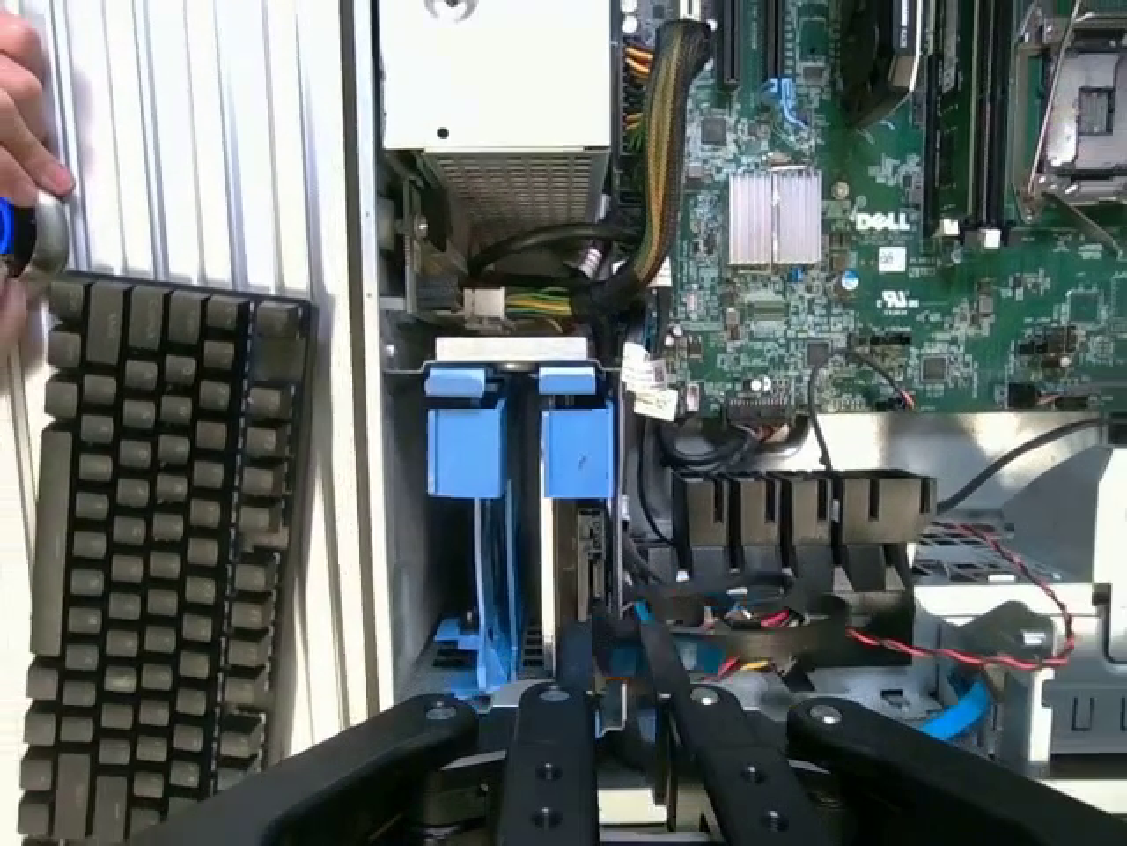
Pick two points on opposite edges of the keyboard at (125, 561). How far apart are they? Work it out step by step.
True span ~ 12.1 cm
Edges: (36, 556), (284, 570)
Span in pixels = sqrt((284 - 36)**2 + (570 - 556)**2) = 248 px
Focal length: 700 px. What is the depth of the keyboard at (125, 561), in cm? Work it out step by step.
Distance = focal length * true span / span in pixels = 700 * 12.1 / 248 = 34.2 cm
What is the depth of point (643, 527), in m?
0.35
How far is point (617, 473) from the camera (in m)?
0.21
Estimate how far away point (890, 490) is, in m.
0.27
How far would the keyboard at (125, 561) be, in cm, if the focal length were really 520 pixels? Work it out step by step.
Distance = focal length * true span / span in pixels = 520 * 12.1 / 248 = 25.4 cm
